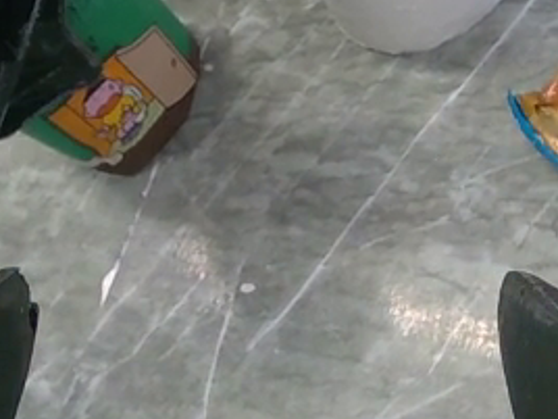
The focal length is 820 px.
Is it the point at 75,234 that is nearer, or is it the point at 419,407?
the point at 419,407

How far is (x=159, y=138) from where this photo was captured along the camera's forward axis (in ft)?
1.562

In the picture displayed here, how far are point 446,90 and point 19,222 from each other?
271 millimetres

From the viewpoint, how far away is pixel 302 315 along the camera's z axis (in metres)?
0.411

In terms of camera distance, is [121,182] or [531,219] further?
[121,182]

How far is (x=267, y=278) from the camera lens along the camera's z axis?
0.427m

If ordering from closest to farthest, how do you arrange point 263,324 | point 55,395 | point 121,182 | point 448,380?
point 448,380
point 263,324
point 55,395
point 121,182

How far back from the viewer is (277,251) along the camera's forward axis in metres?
0.430

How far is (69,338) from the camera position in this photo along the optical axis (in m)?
0.463

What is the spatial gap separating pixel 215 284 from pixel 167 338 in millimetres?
39

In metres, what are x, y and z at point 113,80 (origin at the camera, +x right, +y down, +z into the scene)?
(-0.086, -0.067, 0.425)

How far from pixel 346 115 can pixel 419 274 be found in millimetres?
99

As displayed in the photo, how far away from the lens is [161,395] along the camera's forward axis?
0.428 m

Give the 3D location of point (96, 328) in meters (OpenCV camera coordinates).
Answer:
(-0.101, 0.066, 0.458)

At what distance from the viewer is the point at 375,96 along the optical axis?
0.439 meters

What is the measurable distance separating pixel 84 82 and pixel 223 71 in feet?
0.362

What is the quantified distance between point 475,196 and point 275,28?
0.539 feet

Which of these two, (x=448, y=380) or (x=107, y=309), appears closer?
(x=448, y=380)

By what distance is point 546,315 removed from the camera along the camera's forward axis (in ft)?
0.398

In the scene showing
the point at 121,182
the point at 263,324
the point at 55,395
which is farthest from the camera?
the point at 121,182

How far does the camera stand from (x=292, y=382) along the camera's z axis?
1.317 feet

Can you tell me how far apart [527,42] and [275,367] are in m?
0.208

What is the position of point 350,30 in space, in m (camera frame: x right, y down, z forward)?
(0.039, -0.097, 0.443)
